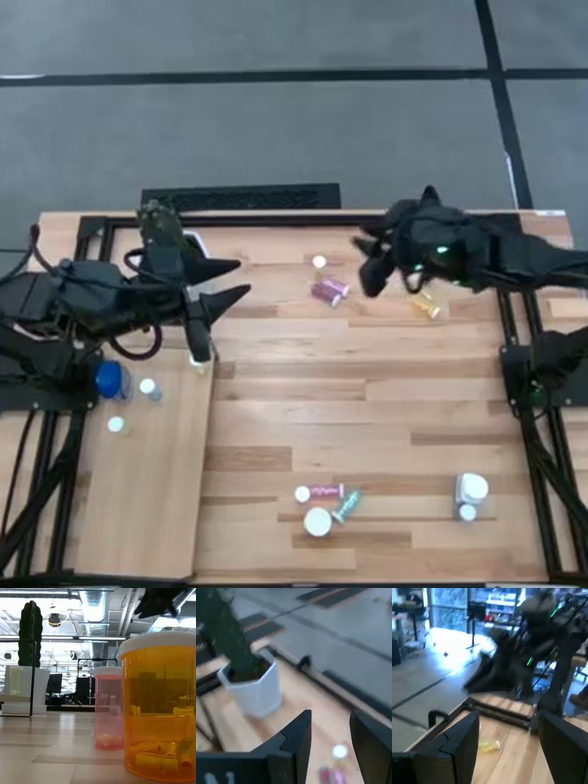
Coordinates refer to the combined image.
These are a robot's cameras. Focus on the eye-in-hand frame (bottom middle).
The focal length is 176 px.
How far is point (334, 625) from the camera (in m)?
2.793
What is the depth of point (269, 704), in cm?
48.0
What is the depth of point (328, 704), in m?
0.512
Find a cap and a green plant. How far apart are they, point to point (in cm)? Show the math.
Cap: pixel (339, 752), depth ≈ 34.8 cm
Green plant: pixel (230, 636), depth ≈ 34.9 cm
Offset in the image plane ≈ 31.8 cm
Depth offset = 34.9 - 34.8 = 0.1 cm
Distance = √(offset in the image plane² + depth offset²) = √(31.8² + 0.1²) = 31.8 cm
